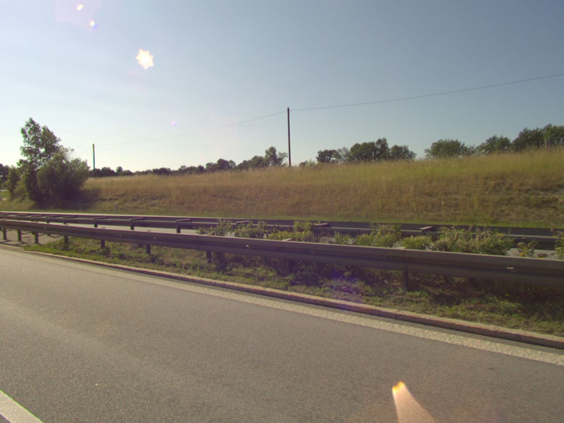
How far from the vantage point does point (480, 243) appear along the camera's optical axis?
5714mm

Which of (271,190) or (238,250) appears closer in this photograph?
(238,250)

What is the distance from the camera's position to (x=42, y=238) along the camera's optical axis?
14.6 m

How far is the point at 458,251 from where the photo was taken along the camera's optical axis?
615 cm

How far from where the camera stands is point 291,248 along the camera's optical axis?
6.93 meters

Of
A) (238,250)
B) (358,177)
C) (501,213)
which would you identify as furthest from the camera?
(358,177)

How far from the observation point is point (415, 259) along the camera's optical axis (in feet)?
19.5

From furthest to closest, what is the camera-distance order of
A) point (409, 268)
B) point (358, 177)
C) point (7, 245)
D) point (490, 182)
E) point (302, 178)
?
point (302, 178) → point (358, 177) → point (490, 182) → point (7, 245) → point (409, 268)

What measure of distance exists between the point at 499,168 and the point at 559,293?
2191cm

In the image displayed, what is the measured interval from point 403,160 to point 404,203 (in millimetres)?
9947

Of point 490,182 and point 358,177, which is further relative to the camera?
point 358,177

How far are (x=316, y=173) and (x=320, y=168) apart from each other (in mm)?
3601

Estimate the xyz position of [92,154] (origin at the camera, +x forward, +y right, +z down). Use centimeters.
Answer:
(6307, -2949, -869)

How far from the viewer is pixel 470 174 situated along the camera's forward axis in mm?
26172

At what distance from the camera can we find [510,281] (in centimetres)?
527

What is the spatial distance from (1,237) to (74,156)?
1513 inches

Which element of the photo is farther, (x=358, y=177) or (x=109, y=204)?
(x=109, y=204)

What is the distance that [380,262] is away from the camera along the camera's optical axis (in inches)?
244

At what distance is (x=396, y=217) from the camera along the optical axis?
24.8 m

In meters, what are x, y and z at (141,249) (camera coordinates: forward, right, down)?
(10.38, -3.52, 0.93)

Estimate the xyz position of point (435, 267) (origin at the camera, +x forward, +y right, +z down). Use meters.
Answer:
(5.73, 1.93, 0.69)

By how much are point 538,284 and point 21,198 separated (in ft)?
238

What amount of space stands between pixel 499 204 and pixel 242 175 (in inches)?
987
